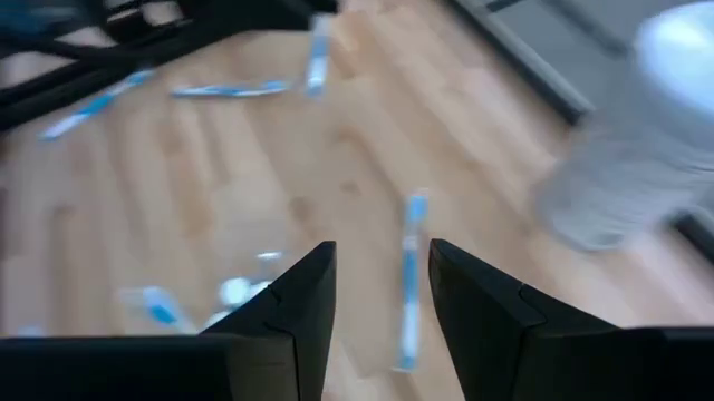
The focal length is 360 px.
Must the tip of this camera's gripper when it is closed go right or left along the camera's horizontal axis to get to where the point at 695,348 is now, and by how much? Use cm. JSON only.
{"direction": "right", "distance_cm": 2.3}

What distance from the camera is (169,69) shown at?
1.936 feet

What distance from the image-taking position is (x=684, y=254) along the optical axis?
36.8 centimetres

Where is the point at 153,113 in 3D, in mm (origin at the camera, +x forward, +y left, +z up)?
(549, 307, 128)

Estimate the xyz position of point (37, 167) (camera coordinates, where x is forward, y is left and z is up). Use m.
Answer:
(0.527, 0.467, 0.043)

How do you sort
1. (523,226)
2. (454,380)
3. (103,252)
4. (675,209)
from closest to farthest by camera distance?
(675,209) → (454,380) → (523,226) → (103,252)

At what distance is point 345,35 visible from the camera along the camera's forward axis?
579 mm

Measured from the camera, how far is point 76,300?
0.42 m

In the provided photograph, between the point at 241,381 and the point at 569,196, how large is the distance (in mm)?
362

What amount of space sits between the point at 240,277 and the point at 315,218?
10.9 cm

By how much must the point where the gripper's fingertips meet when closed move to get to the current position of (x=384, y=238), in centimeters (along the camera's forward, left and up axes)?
(30.5, -2.2, -2.9)

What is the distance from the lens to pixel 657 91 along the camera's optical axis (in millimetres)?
218

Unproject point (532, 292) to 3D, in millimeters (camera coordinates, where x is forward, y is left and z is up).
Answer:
(72, -35, -19)

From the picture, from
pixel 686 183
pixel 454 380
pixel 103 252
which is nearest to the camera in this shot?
pixel 686 183

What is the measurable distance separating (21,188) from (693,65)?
2.439 feet

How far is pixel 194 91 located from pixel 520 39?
0.49 m

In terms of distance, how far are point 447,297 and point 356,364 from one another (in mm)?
303

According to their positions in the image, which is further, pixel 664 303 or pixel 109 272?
pixel 109 272

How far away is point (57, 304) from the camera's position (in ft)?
1.39

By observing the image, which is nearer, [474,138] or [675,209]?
[675,209]

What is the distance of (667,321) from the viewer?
342mm

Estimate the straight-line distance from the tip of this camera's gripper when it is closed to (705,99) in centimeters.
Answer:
22.5

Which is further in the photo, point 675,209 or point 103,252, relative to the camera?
point 103,252

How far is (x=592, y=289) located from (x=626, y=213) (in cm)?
10.5

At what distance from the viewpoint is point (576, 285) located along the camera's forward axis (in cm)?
36.7

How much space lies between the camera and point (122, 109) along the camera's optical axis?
56.1cm

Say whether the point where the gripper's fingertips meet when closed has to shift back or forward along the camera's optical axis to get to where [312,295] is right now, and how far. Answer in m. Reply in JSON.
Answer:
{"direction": "back", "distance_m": 0.038}
